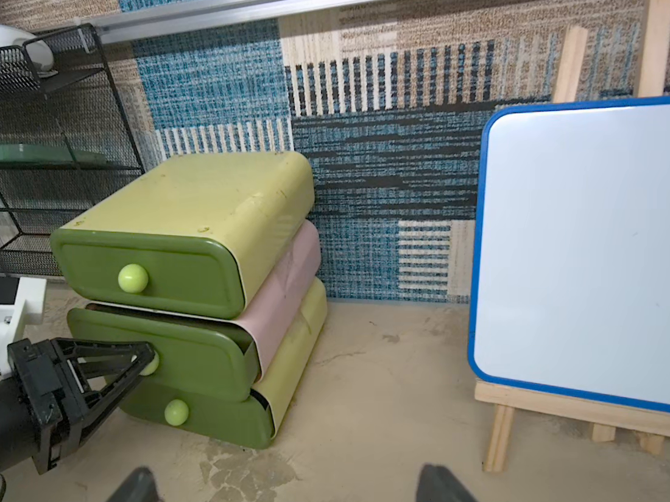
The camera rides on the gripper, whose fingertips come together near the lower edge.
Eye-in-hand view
(1) How far laterally do the gripper fingers have to travel to be aligned with the green drawer located at 208,359 (meters)? Tell me briefly.
Solution: Roughly 0.075 m to the left.
